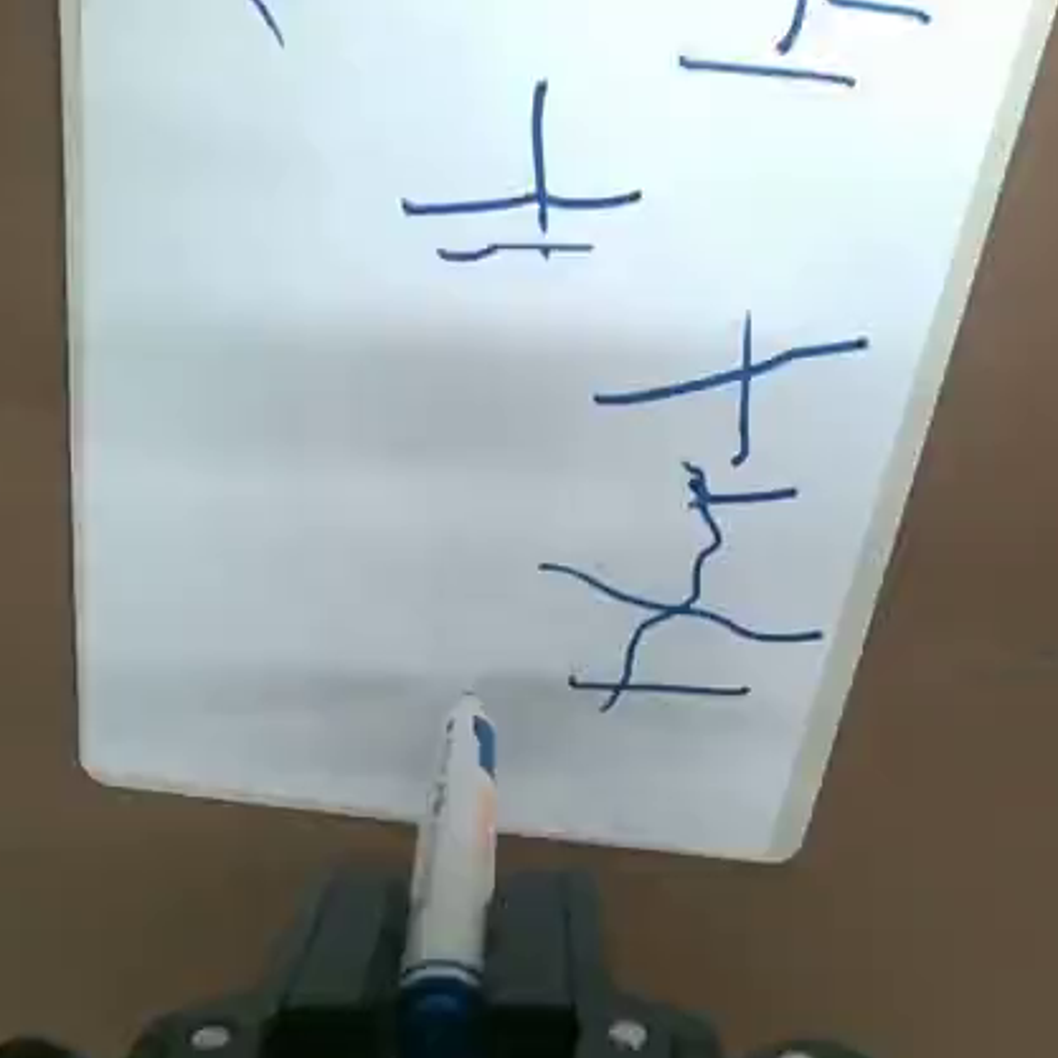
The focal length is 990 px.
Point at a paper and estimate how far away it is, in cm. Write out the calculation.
Location: (516, 326)
Edge pixels: (74, 426), (924, 426)
Size in pixels = 924 − 74 = 850 px
True size ≈ 22.2 cm
Distance from the camera = focal length × true size ÷ size in pixels = 990 × 22.2 ÷ 850 = 25.9 cm
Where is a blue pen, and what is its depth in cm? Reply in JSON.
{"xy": [452, 1008], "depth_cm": 12.2}
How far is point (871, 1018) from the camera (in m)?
0.335
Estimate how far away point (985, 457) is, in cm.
25.9
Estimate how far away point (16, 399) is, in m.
0.253
